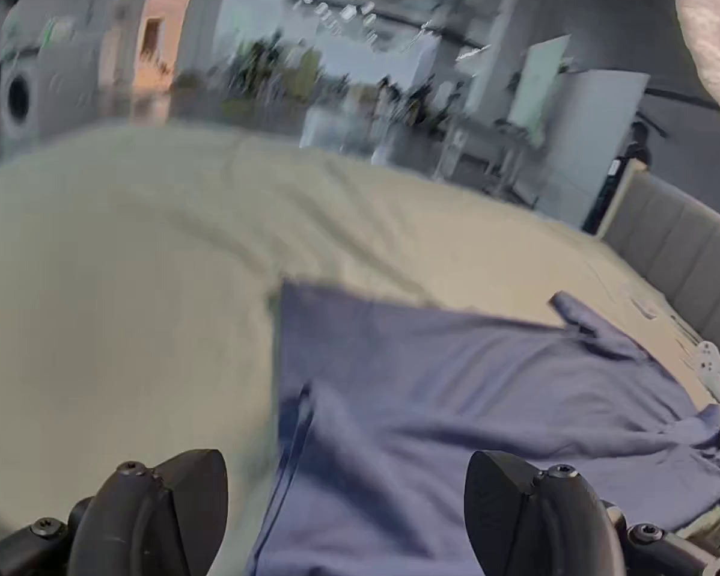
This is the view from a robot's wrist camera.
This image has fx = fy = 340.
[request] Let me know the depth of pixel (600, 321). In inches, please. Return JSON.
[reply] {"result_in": 20.4}
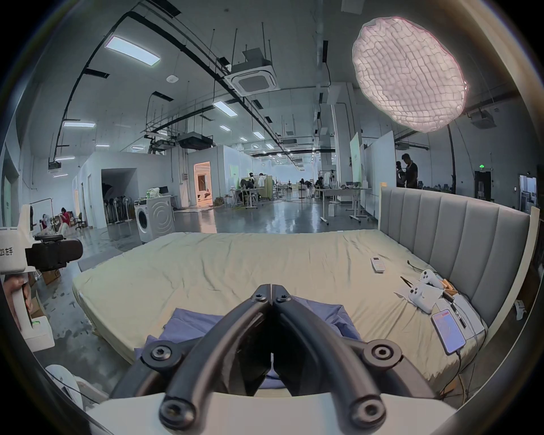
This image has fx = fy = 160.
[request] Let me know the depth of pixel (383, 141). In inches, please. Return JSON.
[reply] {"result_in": 93.9}
